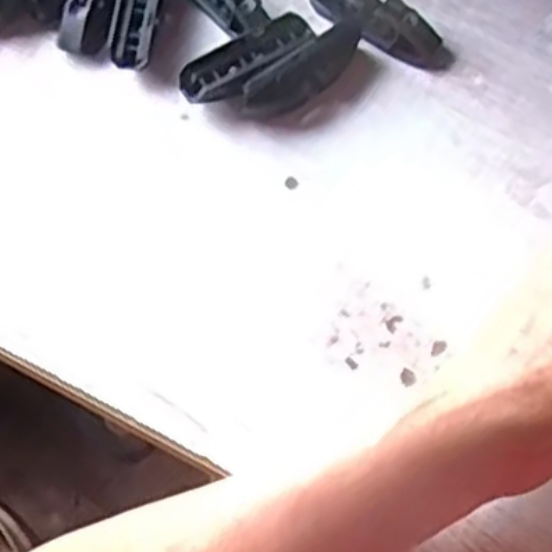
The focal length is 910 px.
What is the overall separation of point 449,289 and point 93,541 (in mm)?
196

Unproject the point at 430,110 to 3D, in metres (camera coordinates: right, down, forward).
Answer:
(0.078, -0.083, 0.464)

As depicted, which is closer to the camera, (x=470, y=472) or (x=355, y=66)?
(x=470, y=472)

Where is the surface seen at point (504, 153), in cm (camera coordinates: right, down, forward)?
(11.3, -6.0, 45.3)

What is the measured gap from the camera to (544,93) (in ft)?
1.529

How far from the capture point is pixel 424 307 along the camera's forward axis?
1.374 ft

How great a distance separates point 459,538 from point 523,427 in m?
0.079

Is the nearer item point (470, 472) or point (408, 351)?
point (470, 472)

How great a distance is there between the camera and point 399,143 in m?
0.458

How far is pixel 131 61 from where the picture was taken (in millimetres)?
468

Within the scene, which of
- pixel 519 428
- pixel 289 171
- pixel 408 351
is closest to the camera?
pixel 519 428

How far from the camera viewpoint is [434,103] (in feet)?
1.526

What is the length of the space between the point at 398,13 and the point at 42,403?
2.748 feet

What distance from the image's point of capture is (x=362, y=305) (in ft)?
1.382

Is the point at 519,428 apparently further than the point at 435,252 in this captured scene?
No

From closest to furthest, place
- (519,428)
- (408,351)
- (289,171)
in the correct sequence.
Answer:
1. (519,428)
2. (408,351)
3. (289,171)

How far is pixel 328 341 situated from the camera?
414mm

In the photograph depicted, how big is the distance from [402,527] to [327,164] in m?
0.194

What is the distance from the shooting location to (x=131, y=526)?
1.094ft

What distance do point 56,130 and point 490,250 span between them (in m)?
0.230

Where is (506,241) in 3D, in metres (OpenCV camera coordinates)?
(0.110, -0.016, 0.432)

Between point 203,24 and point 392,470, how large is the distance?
0.889 ft

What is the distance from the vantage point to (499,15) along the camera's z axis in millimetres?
484
